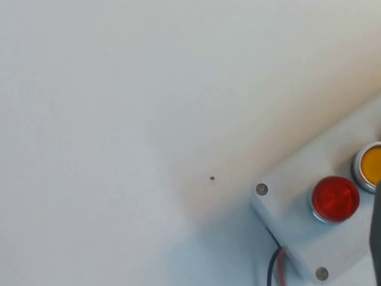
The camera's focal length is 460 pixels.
Need depth of the bright red button at (x=336, y=197) from the camera.
1. 0.535 m
2. 0.364 m
3. 0.248 m
3
Measure the width of the bright red button at (x=336, y=197) from the image.
1. 0.026 m
2. 0.014 m
3. 0.048 m
1
